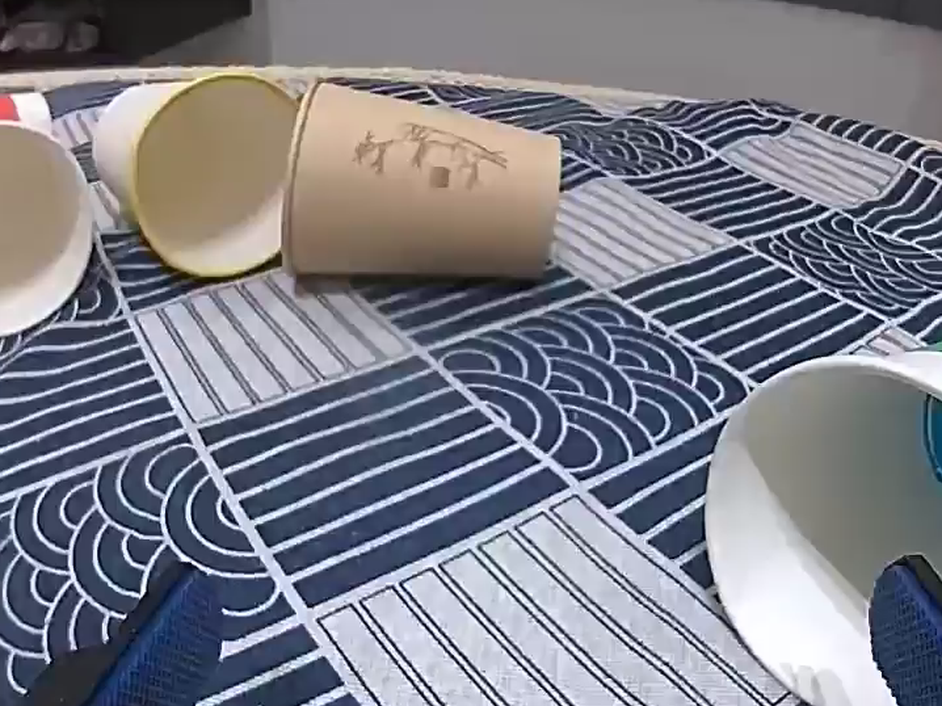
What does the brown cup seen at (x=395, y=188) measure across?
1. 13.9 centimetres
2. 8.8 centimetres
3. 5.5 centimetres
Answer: 3. 5.5 centimetres
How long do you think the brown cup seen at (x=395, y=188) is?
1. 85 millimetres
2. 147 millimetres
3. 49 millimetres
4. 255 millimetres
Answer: 1. 85 millimetres
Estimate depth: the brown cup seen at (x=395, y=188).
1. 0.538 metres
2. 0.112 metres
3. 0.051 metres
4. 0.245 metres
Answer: 4. 0.245 metres
